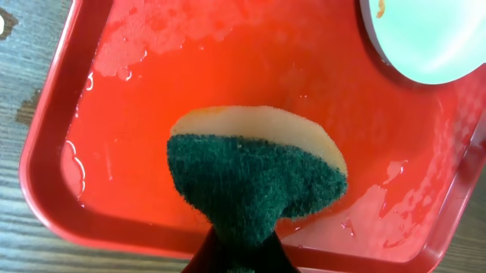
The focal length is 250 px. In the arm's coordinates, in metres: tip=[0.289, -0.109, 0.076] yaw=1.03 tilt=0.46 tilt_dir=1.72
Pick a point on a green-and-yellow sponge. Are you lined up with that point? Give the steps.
Green-and-yellow sponge: at (254, 171)
Spot straight below the gripper: (197, 164)
Gap right in the picture ~ -0.004 m
Gap up in the picture ~ 0.029 m (measured in the arm's xy plane; from this camera angle, the point appears below the landing spot)
Picture right, in the arm's axes = (cos(yaw), sin(yaw)) = (cos(1.03), sin(1.03)) = (0.515, 0.857)
Picture up, in the arm's axes = (-sin(yaw), cos(yaw)) = (-0.857, 0.515)
Move = gap right * picture right + gap up * picture up = -0.004 * (0.515, 0.857) + 0.029 * (-0.857, 0.515) = (-0.027, 0.012) m
Target = tip + move = (0.289, -0.109) + (-0.027, 0.012) = (0.262, -0.097) m
Length of the move = sqrt((-0.027)**2 + 0.012**2) = 0.030 m
Lined up (within 0.02 m)? 0.030 >= 0.02, so no
